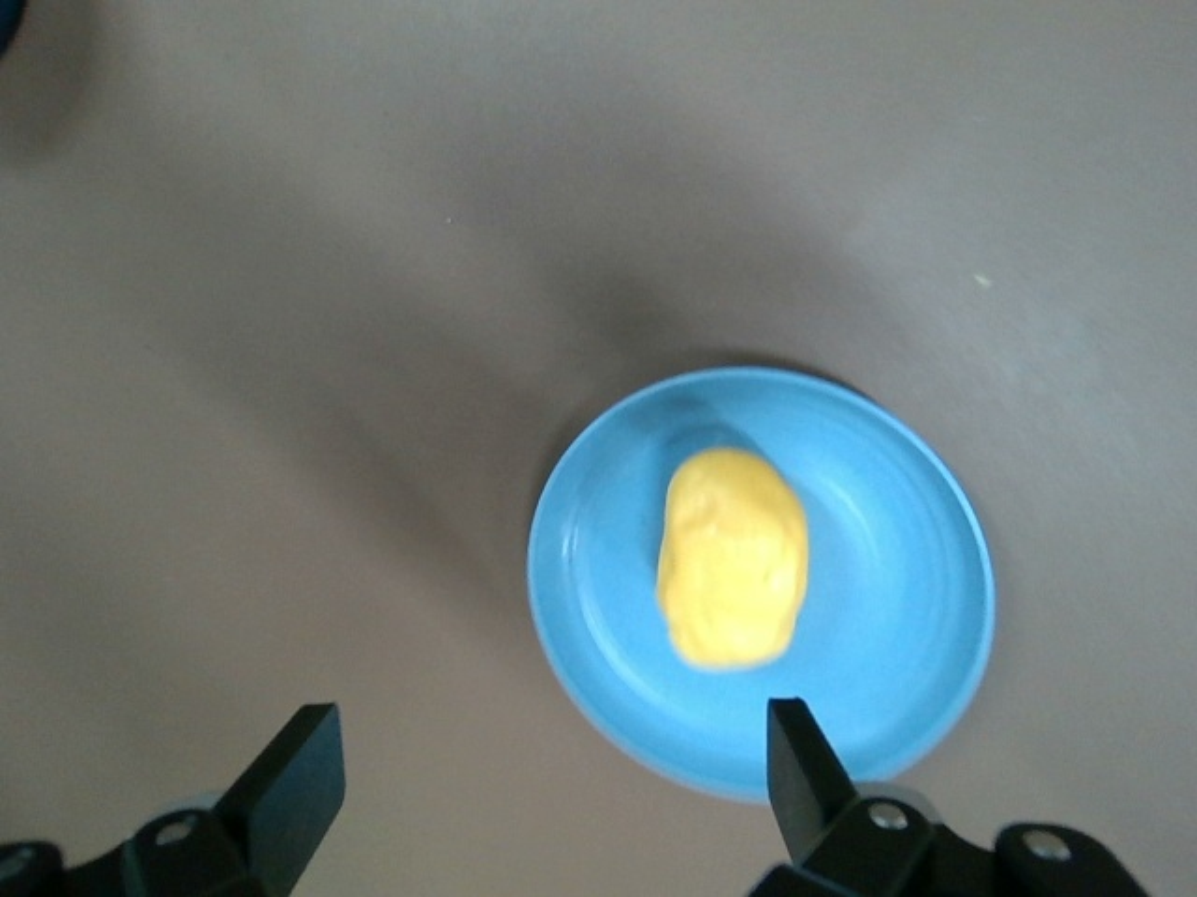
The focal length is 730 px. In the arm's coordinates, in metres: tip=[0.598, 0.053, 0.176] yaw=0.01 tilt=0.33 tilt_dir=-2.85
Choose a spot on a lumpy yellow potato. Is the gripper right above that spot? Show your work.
Lumpy yellow potato: pixel (734, 565)
Going straight down, the gripper lands at: (671, 544)
Offset right in the picture ~ 0.025 m
Offset up in the picture ~ -0.005 m
Picture right, in the arm's axes = (cos(yaw), sin(yaw)) = (cos(0.01), sin(0.01)) = (1.000, 0.010)
Picture up, in the arm's axes = (-sin(yaw), cos(yaw)) = (-0.010, 1.000)
Move = offset right * picture right + offset up * picture up = 0.025 * (1.000, 0.010) + (-0.005) * (-0.010, 1.000) = (0.025, -0.005) m
New position = tip + move = (0.598, 0.053) + (0.025, -0.005) = (0.623, 0.048) m
Distance to move = sqrt(0.025**2 + (-0.005)**2) = 0.025 m
Lined up (within 0.02 m)? 0.025 >= 0.02, so no
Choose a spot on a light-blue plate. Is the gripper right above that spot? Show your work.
Light-blue plate: pixel (887, 654)
Going straight down, the gripper lands at: (671, 544)
Offset right in the picture ~ 0.084 m
Offset up in the picture ~ -0.056 m
Picture right, in the arm's axes = (cos(yaw), sin(yaw)) = (cos(0.01), sin(0.01)) = (1.000, 0.010)
Picture up, in the arm's axes = (-sin(yaw), cos(yaw)) = (-0.010, 1.000)
Move = offset right * picture right + offset up * picture up = 0.084 * (1.000, 0.010) + (-0.056) * (-0.010, 1.000) = (0.085, -0.055) m
New position = tip + move = (0.598, 0.053) + (0.085, -0.055) = (0.683, -0.002) m
Distance to move = sqrt(0.085**2 + (-0.055)**2) = 0.101 m
Lined up (within 0.02 m)? 0.101 >= 0.02, so no
